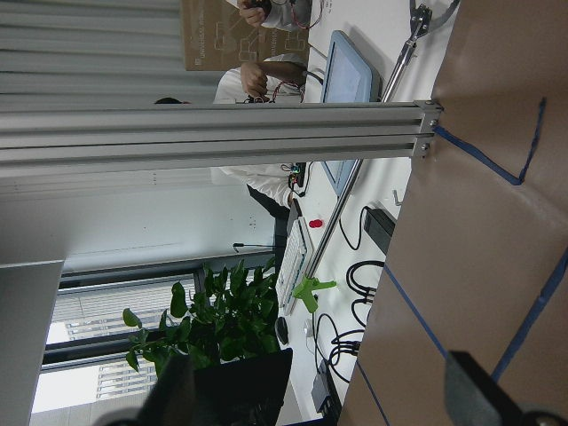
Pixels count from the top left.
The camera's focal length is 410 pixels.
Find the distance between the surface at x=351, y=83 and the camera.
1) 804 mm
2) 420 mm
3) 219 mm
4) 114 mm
1
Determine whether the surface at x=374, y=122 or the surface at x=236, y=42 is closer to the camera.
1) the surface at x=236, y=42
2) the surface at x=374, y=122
2
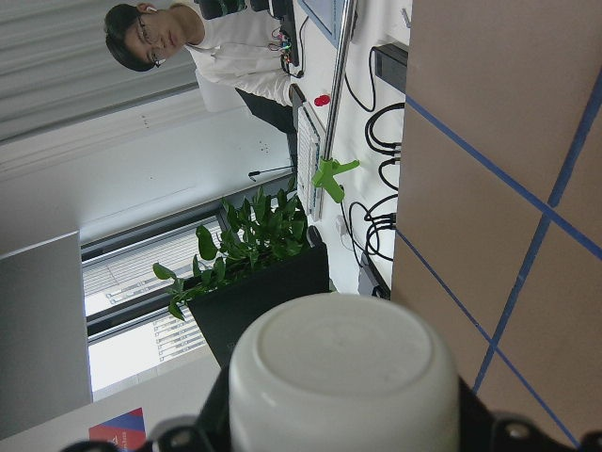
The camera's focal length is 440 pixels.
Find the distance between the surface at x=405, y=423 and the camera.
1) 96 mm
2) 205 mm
1
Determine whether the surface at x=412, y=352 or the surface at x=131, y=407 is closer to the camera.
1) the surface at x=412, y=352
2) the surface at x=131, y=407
1
